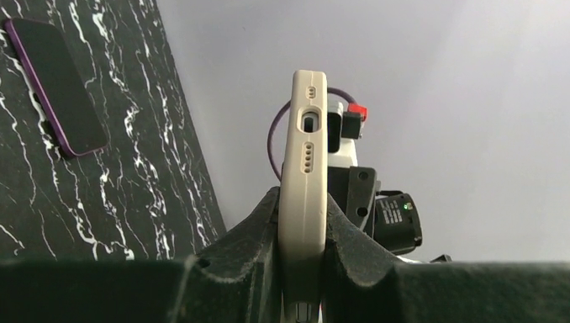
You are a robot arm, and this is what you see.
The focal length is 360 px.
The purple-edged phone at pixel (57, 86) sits 392 mm from the camera.
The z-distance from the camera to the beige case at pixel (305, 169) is 107 mm.
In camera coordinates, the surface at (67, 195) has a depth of 375 mm.
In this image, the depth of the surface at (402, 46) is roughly 723 mm.
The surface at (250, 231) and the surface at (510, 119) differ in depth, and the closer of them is the surface at (250, 231).
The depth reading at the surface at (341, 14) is 738 mm.
